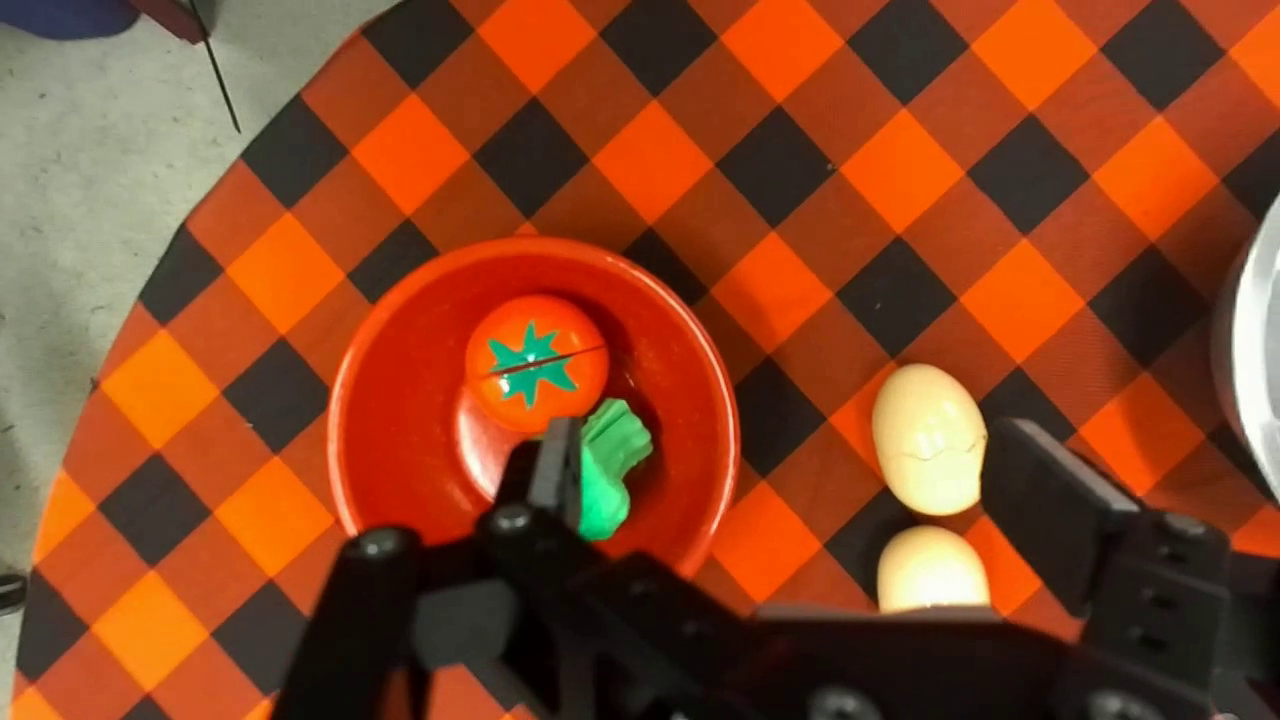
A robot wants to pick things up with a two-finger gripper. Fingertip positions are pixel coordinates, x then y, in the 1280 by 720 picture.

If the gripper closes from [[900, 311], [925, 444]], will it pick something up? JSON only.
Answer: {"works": false, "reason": "finger_hits_object"}

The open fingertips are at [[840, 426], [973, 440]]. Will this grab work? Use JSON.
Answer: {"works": true}

